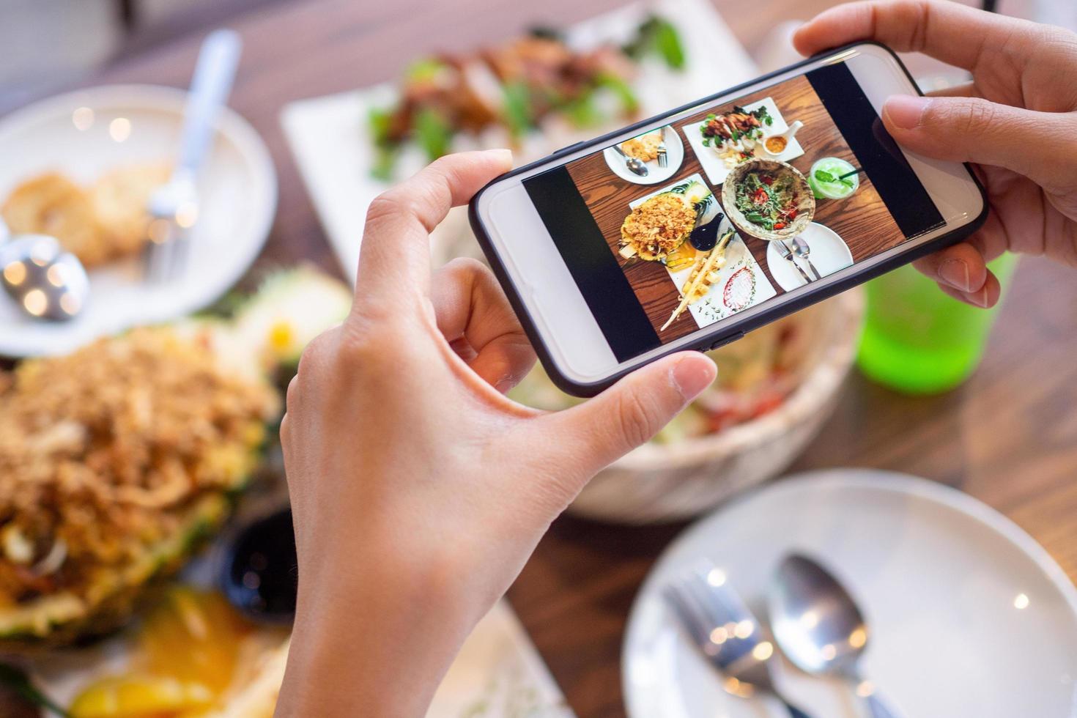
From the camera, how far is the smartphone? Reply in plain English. The depth is 36.8 cm.
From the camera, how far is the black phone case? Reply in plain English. The depth is 35.6 cm.
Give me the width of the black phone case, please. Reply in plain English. It's about 7.3 cm across.
